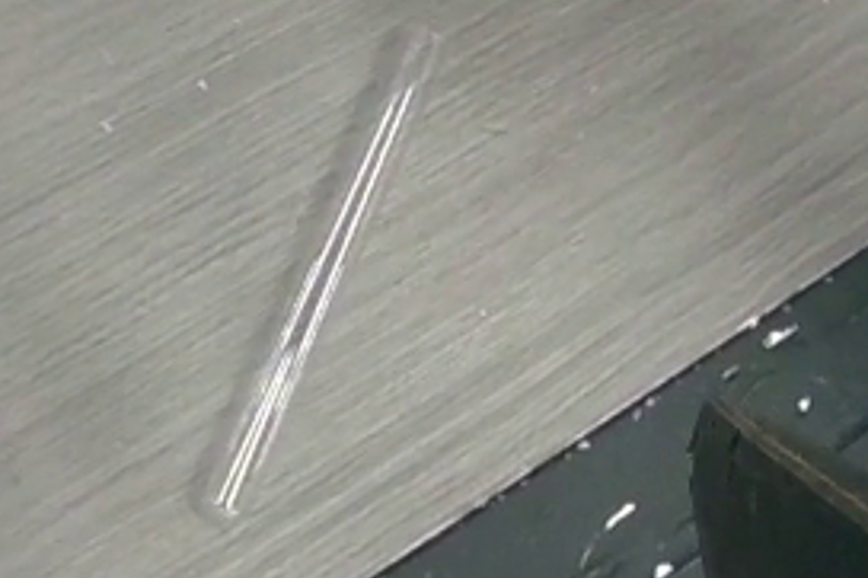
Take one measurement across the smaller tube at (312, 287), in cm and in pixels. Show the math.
Physical span ≈ 18.2 cm
Edges: (214, 514), (426, 28)
Span in pixels = √((426 − 214)² + (514 − 28)²) = 530 px
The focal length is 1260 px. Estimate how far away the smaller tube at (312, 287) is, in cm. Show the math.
Distance = focal length × physical span ÷ span in pixels = 1260 × 18.2 ÷ 530 = 43.3 cm
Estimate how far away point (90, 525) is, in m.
0.399
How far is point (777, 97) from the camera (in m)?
0.483
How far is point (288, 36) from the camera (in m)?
0.426
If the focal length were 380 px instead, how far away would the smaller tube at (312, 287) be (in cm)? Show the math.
Distance = focal length × physical span ÷ span in pixels = 380 × 18.2 ÷ 530 = 13.0 cm
